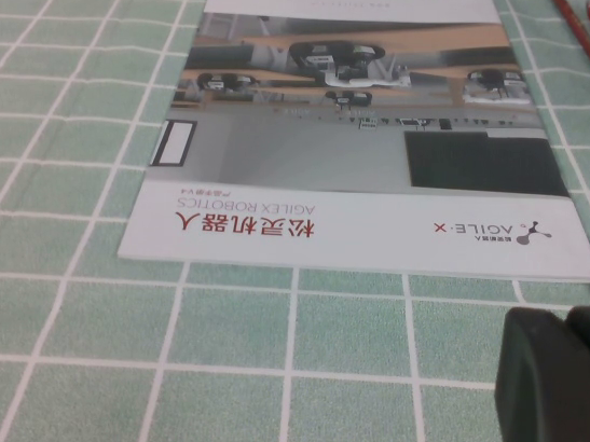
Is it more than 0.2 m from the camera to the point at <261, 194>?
yes
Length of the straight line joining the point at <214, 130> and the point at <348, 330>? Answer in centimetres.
~17 cm
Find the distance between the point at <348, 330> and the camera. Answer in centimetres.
Roughly 28 cm from the viewpoint.
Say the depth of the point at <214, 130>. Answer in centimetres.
Roughly 39 cm from the viewpoint.
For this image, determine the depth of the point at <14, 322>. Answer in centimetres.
30 cm from the camera.
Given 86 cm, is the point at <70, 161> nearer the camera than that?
yes
